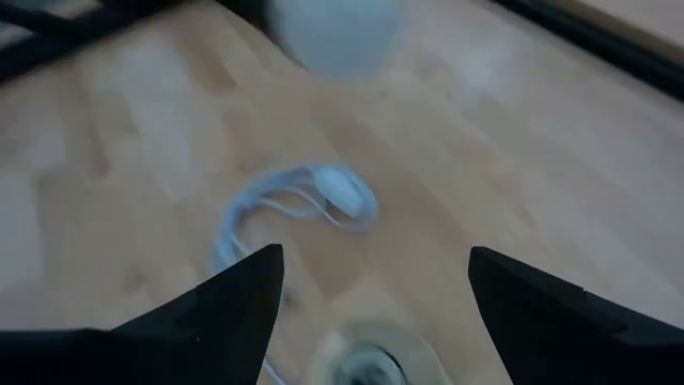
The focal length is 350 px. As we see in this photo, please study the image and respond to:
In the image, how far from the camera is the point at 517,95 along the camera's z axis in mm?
364

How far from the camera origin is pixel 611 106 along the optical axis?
342 mm

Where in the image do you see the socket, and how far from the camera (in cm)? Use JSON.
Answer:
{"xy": [368, 358], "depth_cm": 25.4}

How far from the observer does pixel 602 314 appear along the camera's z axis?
0.205ft

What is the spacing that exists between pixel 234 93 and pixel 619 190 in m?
0.410

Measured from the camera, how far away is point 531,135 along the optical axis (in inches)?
13.24

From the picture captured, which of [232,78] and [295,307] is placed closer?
[295,307]

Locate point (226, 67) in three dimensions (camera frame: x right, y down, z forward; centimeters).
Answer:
(-15.5, -16.6, 45.3)

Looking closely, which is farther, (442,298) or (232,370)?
(442,298)

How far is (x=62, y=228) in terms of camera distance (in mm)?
353

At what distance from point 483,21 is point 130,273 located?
483 millimetres

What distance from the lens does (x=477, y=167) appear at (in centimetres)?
32.6

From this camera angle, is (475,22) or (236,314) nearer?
(236,314)

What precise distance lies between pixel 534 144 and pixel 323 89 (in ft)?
0.765

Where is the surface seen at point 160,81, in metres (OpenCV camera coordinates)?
(-0.243, -0.149, 0.456)

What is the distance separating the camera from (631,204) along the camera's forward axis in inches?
11.34

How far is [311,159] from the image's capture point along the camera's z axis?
35.6 centimetres

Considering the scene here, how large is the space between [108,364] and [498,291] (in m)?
0.082
